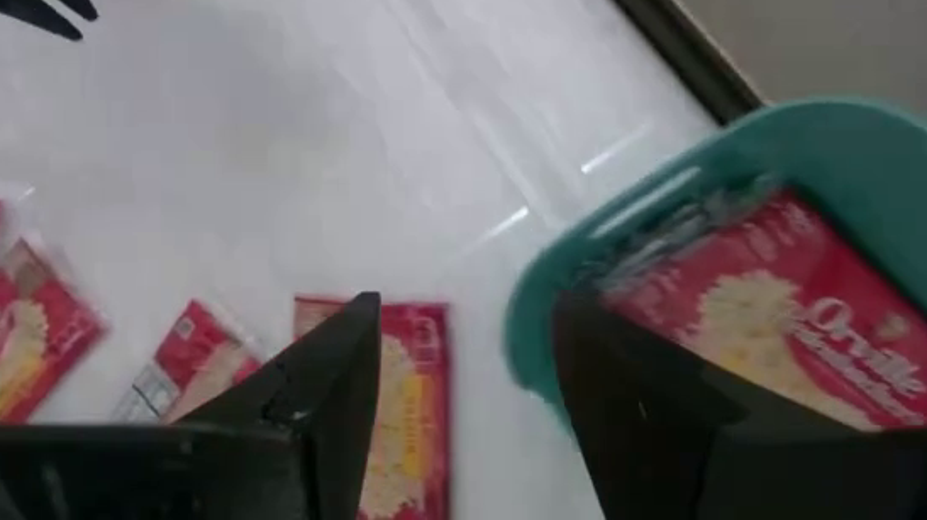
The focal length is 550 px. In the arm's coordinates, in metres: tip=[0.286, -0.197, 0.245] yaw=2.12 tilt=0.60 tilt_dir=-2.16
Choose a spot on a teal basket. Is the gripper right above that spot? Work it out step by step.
Teal basket: pixel (866, 161)
Going straight down, the gripper lands at: (519, 314)
Gap right in the picture ≈ 0.145 m
Gap up in the picture ≈ 0.064 m
Picture right, in the arm's axes = (cos(yaw), sin(yaw)) = (cos(2.12), sin(2.12)) = (-0.522, 0.853)
Picture up, in the arm's axes = (-sin(yaw), cos(yaw)) = (-0.853, -0.522)
Move = gap right × picture right + gap up × picture up = 0.145 × (-0.522, 0.853) + 0.064 × (-0.853, -0.522) = (-0.130, 0.090) m
Goal = tip + move = (0.286, -0.197) + (-0.130, 0.090) = (0.156, -0.107) m
Distance to move = √((-0.130)² + 0.090²) = 0.158 m
Lined up (within 0.02 m)? 0.158 ≥ 0.02, so no
